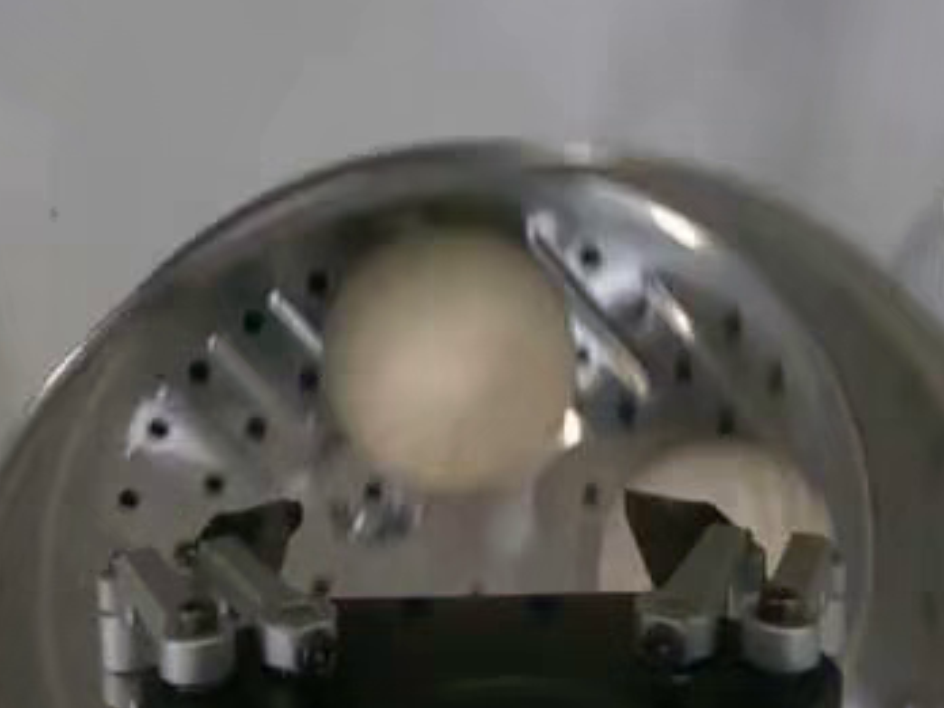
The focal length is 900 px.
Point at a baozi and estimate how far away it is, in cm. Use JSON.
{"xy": [451, 356], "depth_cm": 23.0}
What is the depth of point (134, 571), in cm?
16.6
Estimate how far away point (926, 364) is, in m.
0.26
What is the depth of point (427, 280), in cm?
23.8
